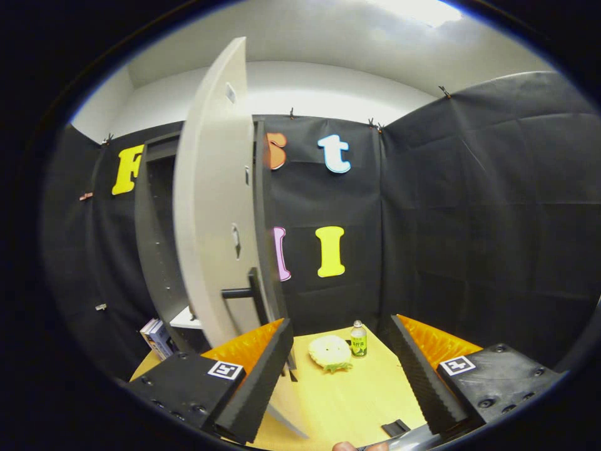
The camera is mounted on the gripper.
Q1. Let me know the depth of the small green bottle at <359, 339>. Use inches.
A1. Approximately 25.6 inches.

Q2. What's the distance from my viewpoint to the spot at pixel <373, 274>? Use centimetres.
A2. Roughly 122.0 centimetres from the viewpoint.

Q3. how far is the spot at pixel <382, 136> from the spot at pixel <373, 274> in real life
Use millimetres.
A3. Close to 1115 millimetres.

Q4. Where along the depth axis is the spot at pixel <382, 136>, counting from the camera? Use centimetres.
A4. I'd say 126.4 centimetres.

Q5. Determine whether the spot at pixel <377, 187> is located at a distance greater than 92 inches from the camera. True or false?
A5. False

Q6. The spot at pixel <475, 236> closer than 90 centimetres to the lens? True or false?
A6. True

